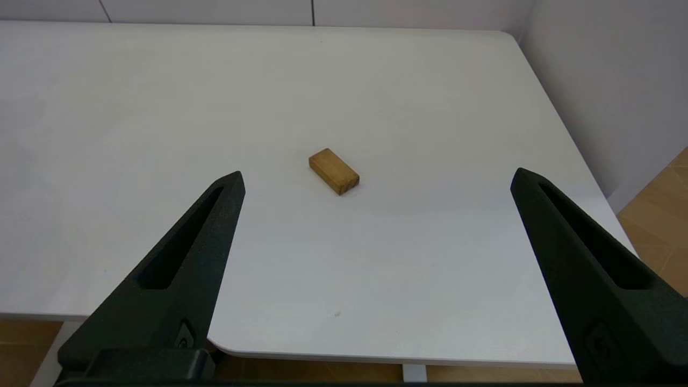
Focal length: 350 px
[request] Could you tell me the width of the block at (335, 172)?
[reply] 31 millimetres
